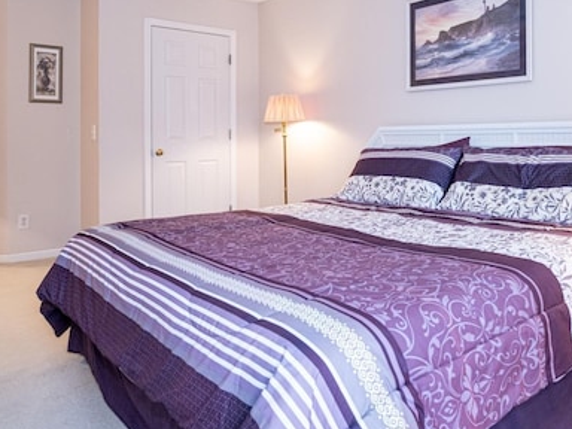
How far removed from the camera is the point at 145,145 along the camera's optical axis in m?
4.73

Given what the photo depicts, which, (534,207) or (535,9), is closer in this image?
(534,207)

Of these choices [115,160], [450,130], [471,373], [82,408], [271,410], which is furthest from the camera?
[115,160]

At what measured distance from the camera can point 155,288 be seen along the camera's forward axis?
69.1 inches

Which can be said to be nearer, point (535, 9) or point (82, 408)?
point (82, 408)

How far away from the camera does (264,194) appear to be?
5.30 m

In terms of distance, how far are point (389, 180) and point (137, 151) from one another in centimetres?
251

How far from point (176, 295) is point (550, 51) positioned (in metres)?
2.45

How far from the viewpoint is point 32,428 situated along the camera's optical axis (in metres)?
2.14

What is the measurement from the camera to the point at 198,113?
4.96m

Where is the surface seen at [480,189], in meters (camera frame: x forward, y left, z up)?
(2.57, -0.99, 0.12)

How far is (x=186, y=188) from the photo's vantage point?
16.3 ft

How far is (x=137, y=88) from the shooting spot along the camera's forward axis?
466 cm

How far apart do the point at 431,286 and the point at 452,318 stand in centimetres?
12

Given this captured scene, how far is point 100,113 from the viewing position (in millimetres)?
4538

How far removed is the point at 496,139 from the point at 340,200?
103 cm

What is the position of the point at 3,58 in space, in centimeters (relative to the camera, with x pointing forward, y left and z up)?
(479, 238, 134)

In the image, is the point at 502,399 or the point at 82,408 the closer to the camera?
the point at 502,399

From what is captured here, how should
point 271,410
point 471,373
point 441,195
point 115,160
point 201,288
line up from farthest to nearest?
point 115,160 > point 441,195 > point 201,288 > point 471,373 > point 271,410

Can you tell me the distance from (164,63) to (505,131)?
121 inches

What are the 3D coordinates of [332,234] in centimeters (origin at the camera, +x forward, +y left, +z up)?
(220, -20, -8)

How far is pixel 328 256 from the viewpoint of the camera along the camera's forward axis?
5.86ft

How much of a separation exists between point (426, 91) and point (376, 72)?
0.54 m
